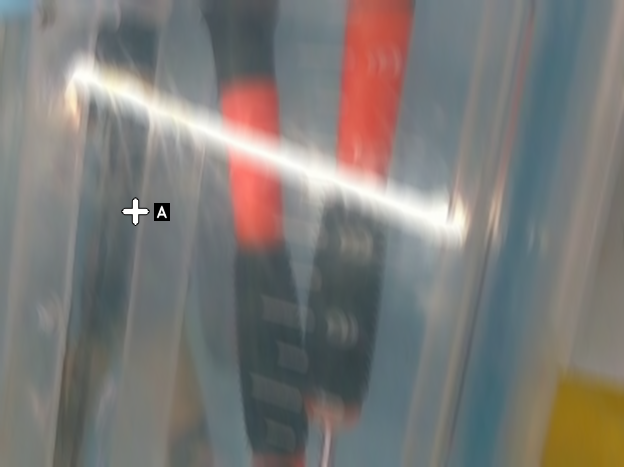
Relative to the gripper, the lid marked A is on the left.
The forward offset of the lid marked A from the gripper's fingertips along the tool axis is 0.041 m.
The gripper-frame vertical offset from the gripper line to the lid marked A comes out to 0.016 m up.
